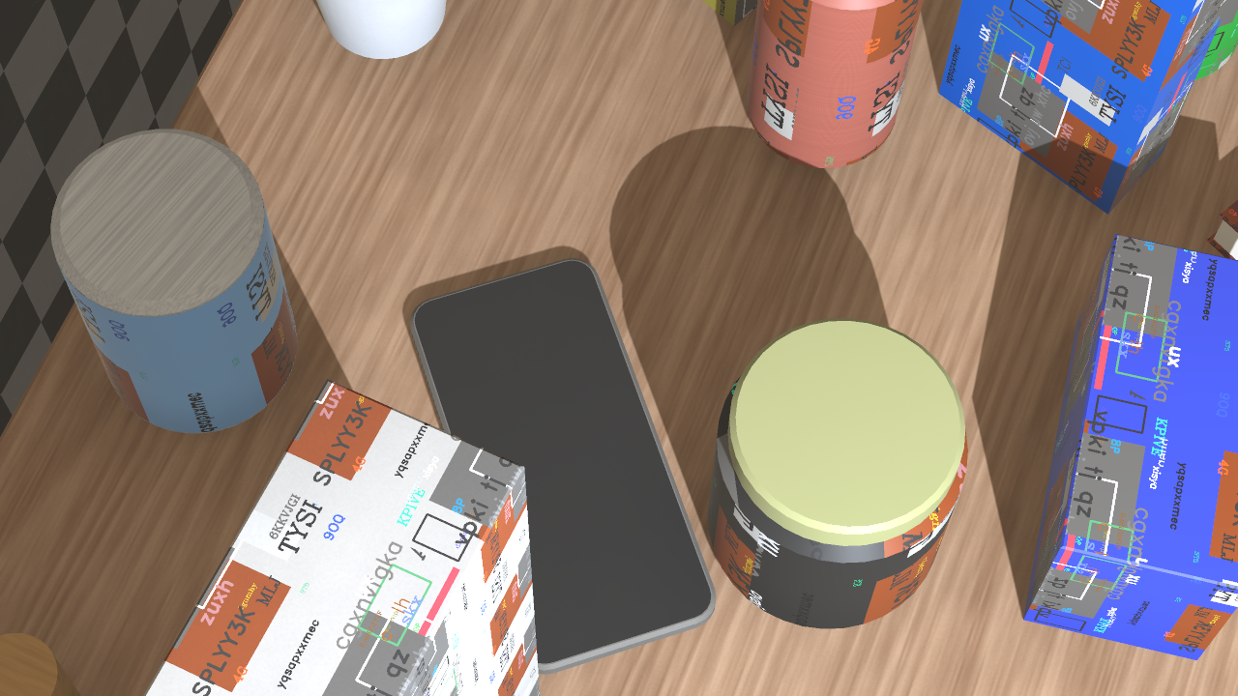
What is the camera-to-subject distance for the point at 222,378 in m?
0.856

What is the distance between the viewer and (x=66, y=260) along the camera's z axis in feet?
2.645

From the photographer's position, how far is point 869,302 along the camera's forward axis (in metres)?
0.924

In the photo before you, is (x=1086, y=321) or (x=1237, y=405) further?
(x=1086, y=321)

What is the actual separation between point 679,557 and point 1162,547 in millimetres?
177

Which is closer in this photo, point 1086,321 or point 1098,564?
point 1098,564

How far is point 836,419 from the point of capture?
0.797 metres

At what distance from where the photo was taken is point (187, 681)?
0.564 m

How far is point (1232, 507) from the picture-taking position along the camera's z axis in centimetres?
80.5

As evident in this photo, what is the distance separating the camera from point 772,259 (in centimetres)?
93.2

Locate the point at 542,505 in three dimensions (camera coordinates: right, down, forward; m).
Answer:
(-0.029, 0.059, 0.877)

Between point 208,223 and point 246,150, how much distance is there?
5.69 inches

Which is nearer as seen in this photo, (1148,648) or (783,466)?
(783,466)

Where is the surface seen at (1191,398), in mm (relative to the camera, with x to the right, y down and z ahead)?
(201, 18, 823)

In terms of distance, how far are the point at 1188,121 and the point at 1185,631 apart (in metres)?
0.232

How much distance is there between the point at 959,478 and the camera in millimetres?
808

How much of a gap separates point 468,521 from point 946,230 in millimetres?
404
